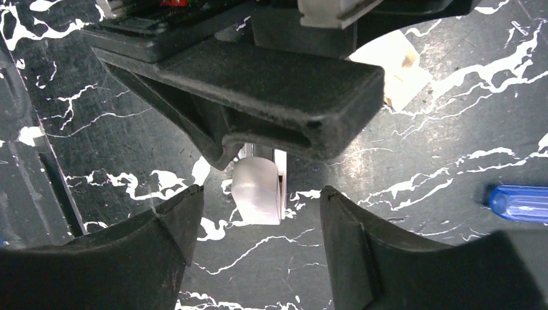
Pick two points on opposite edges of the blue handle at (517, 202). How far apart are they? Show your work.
Actual size ≈ 2.2 cm
Edge pixels: (517, 221), (518, 185)
Size in pixels = √((518 − 517)² + (221 − 185)²) = 36 px
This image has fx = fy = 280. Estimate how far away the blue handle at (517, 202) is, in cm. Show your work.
Depth = focal length × actual size ÷ size in pixels = 280 × 2.2 ÷ 36 = 17.1 cm
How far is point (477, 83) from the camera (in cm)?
17.3
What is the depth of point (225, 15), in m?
0.08
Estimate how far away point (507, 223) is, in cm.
19.1
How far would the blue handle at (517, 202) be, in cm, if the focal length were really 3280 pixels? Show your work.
Depth = focal length × actual size ÷ size in pixels = 3280 × 2.2 ÷ 36 = 200.4 cm
